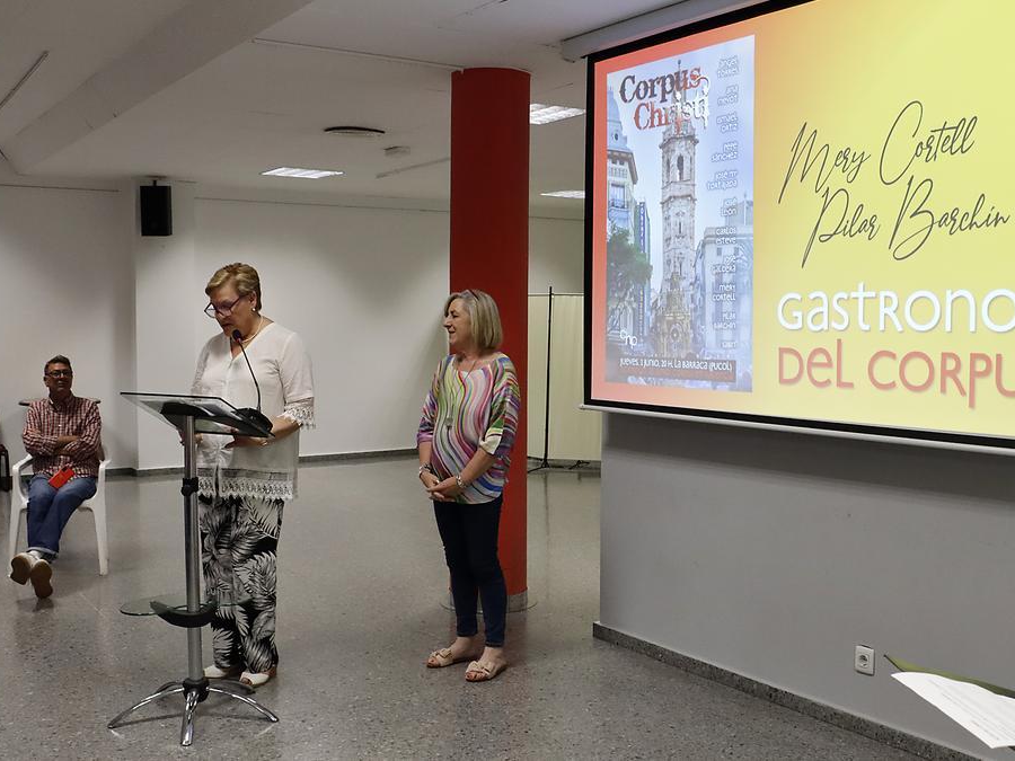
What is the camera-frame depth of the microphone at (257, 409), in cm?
388.9
